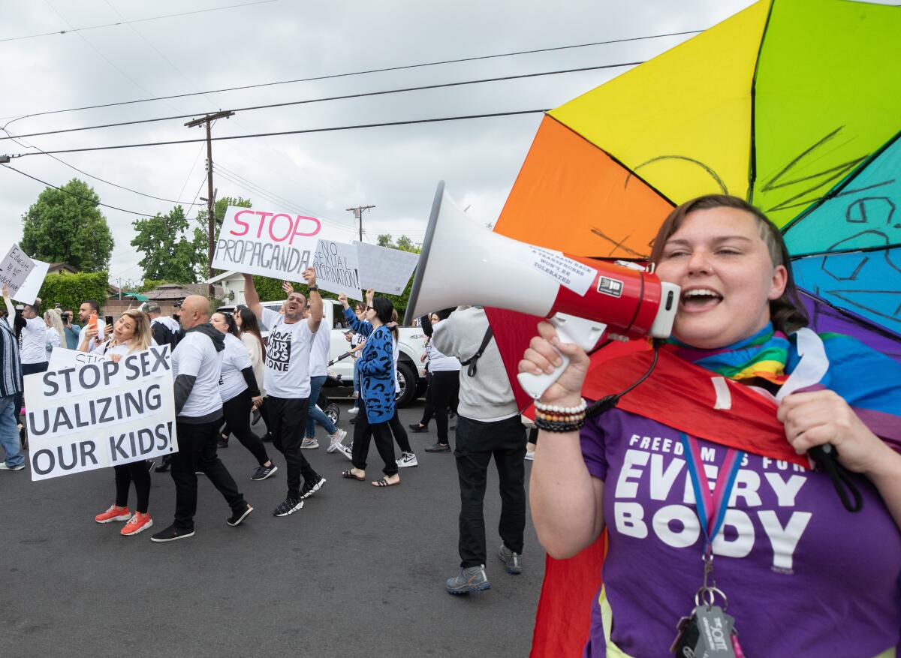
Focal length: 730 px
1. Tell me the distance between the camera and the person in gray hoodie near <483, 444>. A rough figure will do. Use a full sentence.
The camera sees the person in gray hoodie near <483, 444> at a depth of 4.1 metres.
